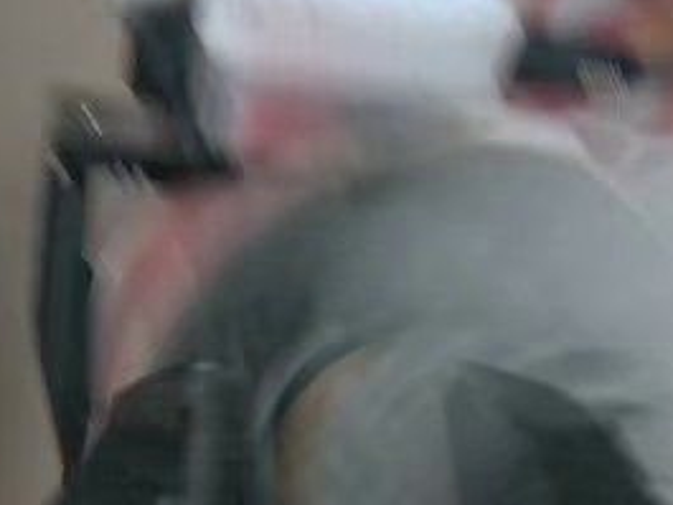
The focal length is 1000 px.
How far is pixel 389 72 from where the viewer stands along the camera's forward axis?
14.4 centimetres

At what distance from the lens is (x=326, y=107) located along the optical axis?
14.6cm

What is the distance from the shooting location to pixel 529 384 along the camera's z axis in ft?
0.31

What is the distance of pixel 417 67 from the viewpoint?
0.14 m

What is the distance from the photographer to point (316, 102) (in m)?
0.14

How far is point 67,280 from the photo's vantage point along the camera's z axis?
17.7cm

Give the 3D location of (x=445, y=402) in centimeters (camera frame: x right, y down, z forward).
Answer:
(1.0, 1.4, 9.6)

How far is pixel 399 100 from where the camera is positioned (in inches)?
5.80

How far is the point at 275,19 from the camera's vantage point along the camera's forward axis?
0.450ft

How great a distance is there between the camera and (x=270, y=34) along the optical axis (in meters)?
0.14
